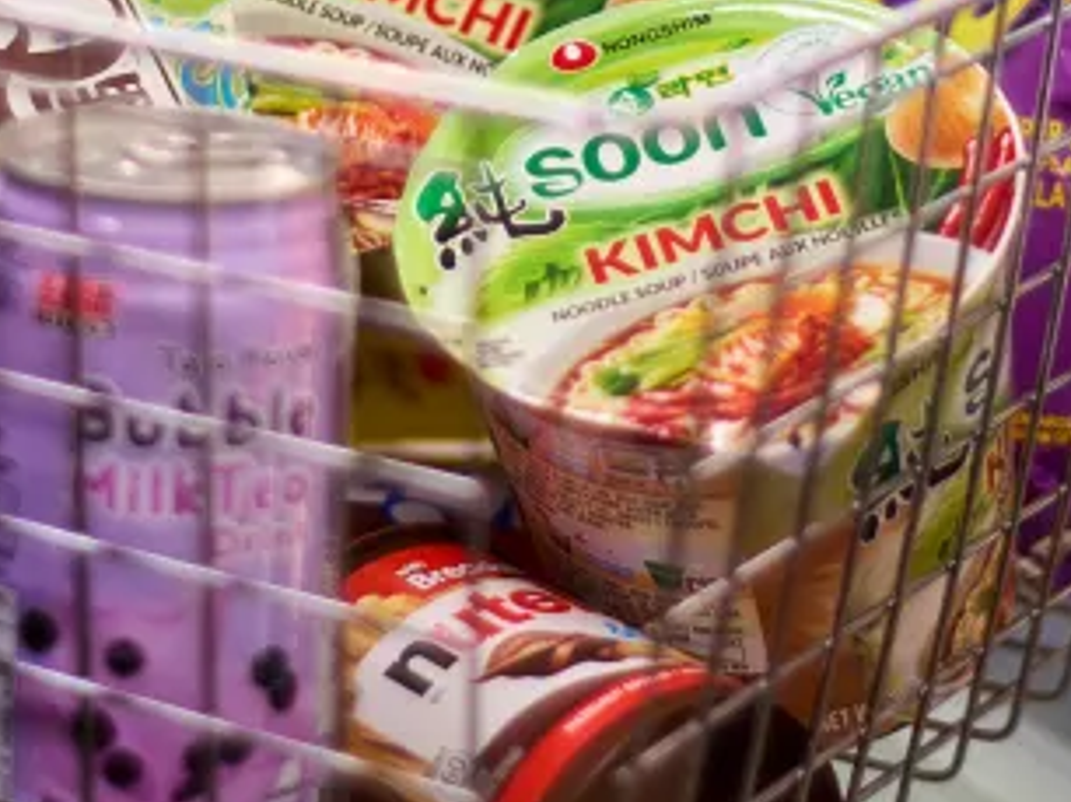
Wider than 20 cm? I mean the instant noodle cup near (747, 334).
No

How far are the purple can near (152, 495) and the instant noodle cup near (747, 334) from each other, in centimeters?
About 10.3 cm

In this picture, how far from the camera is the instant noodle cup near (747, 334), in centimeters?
About 74.6 cm

